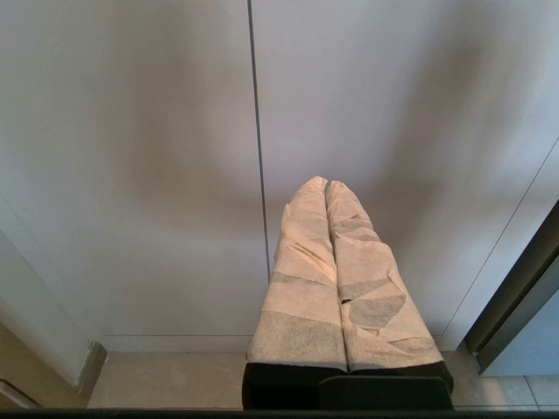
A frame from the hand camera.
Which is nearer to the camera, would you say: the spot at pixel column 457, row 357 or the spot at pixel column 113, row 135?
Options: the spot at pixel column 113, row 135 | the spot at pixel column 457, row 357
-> the spot at pixel column 113, row 135
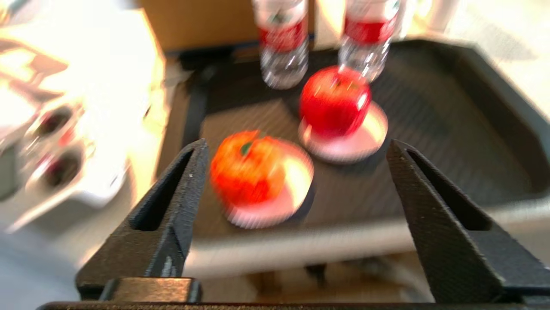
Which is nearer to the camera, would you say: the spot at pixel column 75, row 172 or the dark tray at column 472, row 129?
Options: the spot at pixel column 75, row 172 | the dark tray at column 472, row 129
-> the spot at pixel column 75, row 172
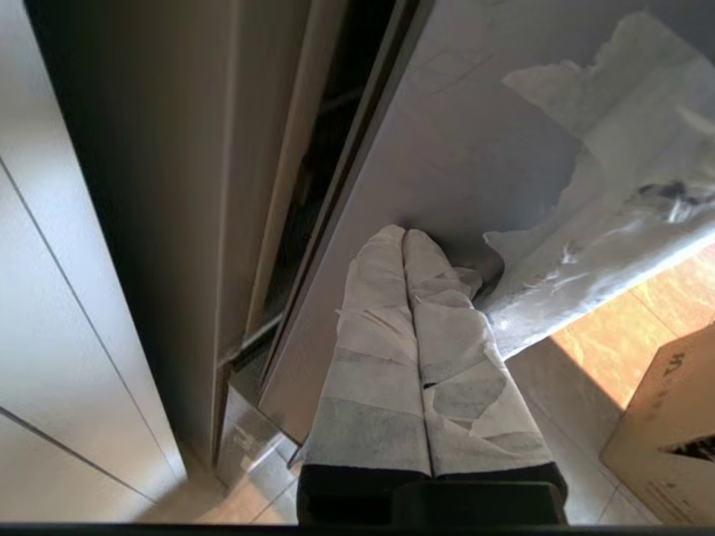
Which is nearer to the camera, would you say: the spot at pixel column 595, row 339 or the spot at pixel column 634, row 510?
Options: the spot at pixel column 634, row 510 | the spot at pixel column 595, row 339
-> the spot at pixel column 634, row 510
